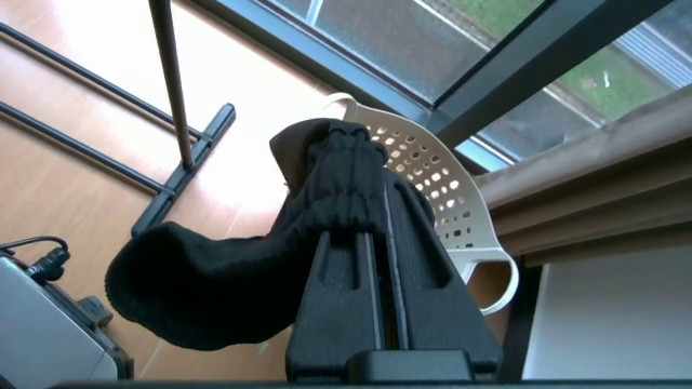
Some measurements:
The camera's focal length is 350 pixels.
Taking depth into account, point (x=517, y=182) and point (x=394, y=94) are 441 mm apart.
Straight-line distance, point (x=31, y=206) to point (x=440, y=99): 1029 mm.
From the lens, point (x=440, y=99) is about 1028 mm away.
